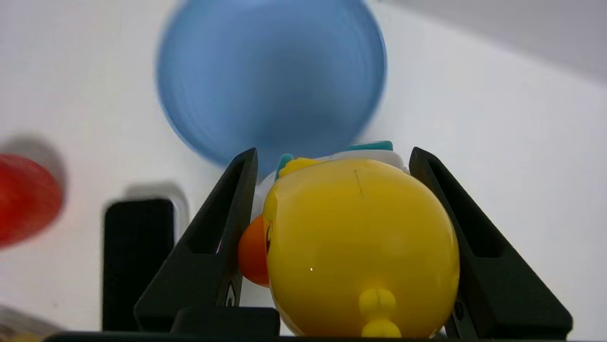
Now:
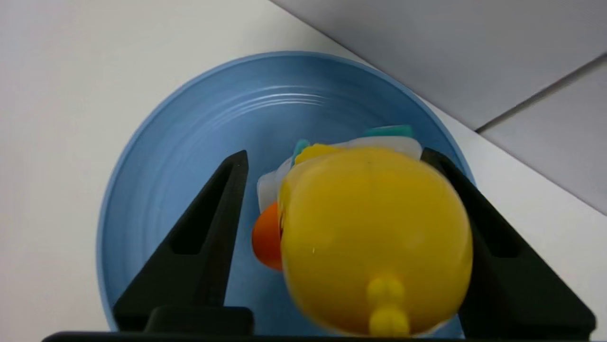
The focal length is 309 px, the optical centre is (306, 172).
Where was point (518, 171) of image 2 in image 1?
[411, 24]
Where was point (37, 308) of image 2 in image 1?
[126, 164]
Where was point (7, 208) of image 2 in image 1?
[89, 111]
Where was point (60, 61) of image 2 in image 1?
[98, 14]
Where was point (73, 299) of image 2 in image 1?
[147, 155]
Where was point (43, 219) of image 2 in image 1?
[115, 113]
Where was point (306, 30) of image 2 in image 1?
out of view
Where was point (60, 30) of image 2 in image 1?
out of view
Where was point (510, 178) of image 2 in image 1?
[407, 30]
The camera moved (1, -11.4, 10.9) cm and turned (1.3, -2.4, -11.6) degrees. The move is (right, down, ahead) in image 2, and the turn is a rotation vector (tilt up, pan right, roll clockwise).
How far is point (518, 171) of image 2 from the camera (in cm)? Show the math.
In image 1: (411, 24)
Lens distortion: small
With the camera's turn undone = (411, 24) rotated by (-1.3, 2.4, 11.6) degrees = (452, 56)
Shift in y = 56 - 171 = -115 px
Pixels from centre = 56 - 172 = -116 px
Depth = (focal length × move down - pixels from centre × move ahead) / shift = (309 × (-11.4) - (-116) × 10.9) / (-115) = (-3522.6 - (-1264.4)) / (-115) = -2258.2 / (-115) = 19.6 cm
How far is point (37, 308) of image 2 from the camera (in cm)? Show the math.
In image 1: (126, 164)
Lens distortion: small
With the camera's turn undone = (126, 164) rotated by (-1.3, 2.4, 11.6) degrees = (148, 137)
Shift in y = 137 - 308 = -171 px
Pixels from centre = 137 - 172 = -35 px
Depth = (focal length × move down - pixels from centre × move ahead) / shift = (309 × (-11.4) - (-35) × 10.9) / (-171) = (-3522.6 - (-381.5)) / (-171) = -3141.1 / (-171) = 18.4 cm
